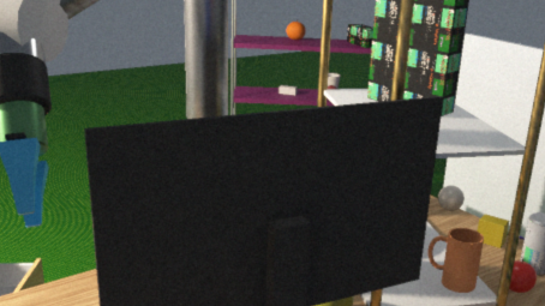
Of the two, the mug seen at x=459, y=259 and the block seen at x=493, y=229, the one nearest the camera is the mug.
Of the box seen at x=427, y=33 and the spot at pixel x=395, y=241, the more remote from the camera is the box seen at x=427, y=33.
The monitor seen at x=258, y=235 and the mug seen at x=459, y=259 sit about 20 inches from each other.
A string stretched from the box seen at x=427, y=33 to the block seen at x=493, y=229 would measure 19 inches.
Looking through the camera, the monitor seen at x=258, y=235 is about 35 inches away.
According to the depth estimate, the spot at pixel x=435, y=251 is 55 inches from the camera.
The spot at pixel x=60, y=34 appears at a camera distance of 34 inches.
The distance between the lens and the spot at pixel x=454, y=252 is 48 inches.
